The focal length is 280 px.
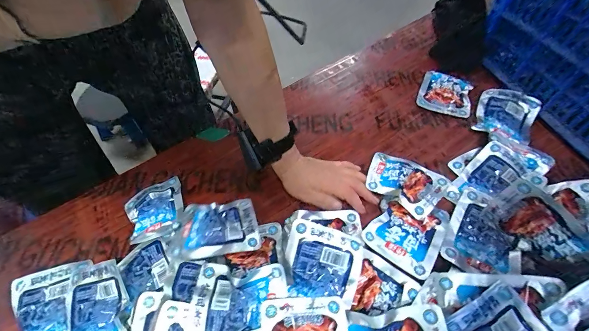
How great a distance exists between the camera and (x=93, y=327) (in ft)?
1.13

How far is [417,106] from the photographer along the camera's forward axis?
587 millimetres

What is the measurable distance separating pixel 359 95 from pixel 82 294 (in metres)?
0.58

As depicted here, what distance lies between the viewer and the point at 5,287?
1.375ft

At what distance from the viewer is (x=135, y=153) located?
1104 mm

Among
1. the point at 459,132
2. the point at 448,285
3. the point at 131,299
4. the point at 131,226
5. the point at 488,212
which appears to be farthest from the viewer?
the point at 459,132

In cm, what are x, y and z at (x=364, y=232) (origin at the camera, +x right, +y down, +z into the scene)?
(10.3, 9.8, 41.6)

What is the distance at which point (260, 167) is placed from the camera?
0.47 metres

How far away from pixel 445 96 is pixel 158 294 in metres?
0.64

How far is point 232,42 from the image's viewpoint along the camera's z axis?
0.33 meters

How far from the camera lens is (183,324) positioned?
333 mm

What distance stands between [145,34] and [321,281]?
46.2cm

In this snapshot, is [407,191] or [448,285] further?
[407,191]

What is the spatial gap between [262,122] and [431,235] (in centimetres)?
29.4

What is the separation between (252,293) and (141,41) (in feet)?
1.38

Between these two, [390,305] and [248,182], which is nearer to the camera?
[390,305]

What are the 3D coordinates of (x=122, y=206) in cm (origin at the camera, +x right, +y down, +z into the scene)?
(-28.9, 6.9, 47.4)

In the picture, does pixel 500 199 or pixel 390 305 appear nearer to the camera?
pixel 390 305

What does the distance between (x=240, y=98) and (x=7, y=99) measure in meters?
0.34

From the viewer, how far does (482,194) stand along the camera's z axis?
436mm

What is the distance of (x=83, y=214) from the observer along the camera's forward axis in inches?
18.68

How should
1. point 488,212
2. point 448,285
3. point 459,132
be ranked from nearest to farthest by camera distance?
point 448,285, point 488,212, point 459,132

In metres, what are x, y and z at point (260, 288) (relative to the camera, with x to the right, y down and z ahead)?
(-0.042, 0.153, 0.350)
